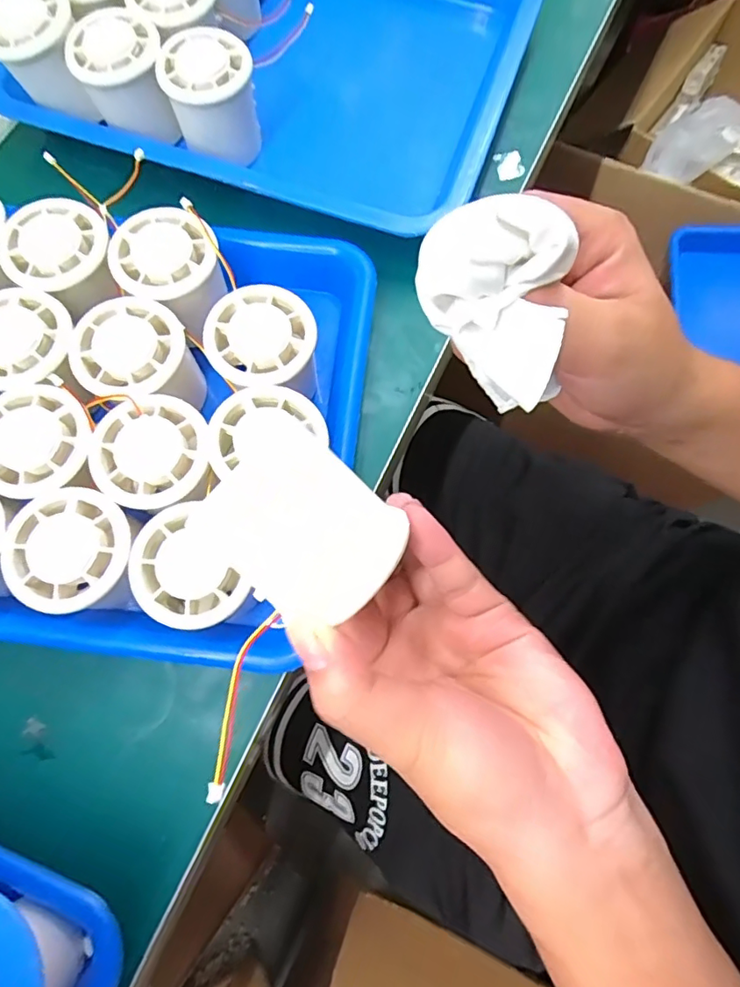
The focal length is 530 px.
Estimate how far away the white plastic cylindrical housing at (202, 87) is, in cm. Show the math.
Edges: (208, 26), (208, 155)
Actual size ~ 8.1 cm
Apparent size = 155 - 26 = 129 px
Depth = focal length * actual size / apparent size = 530 * 8.1 / 129 = 33.3 cm
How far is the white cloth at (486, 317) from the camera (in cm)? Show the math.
Edges: (503, 193), (503, 414)
Actual size ~ 7.9 cm
Apparent size = 414 - 193 = 221 px
Depth = focal length * actual size / apparent size = 530 * 7.9 / 221 = 18.9 cm
